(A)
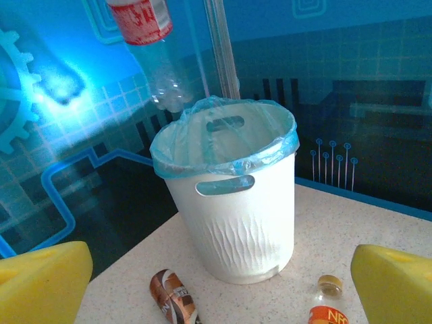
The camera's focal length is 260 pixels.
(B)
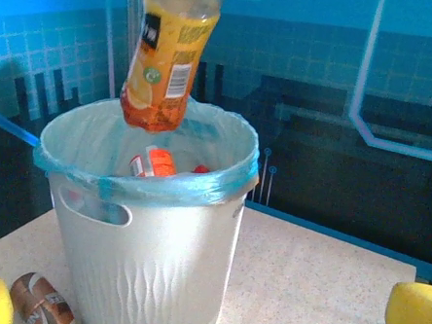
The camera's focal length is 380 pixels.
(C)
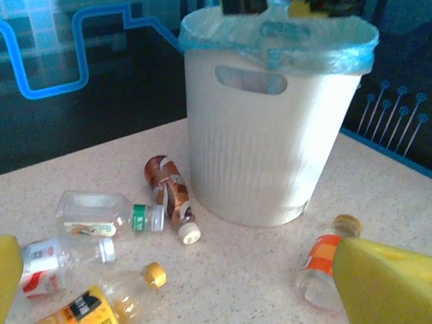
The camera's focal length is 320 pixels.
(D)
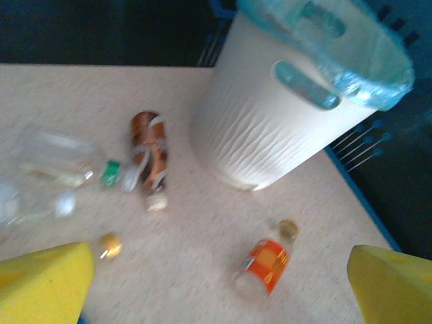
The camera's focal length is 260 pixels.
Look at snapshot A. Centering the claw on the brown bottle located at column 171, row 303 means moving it 8.6 centimeters left and 37.1 centimeters down.
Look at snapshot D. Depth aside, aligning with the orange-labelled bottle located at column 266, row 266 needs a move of 6.9 centimeters right and 23.8 centimeters down.
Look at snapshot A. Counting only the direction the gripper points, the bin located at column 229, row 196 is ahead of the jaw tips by 26.6 centimeters.
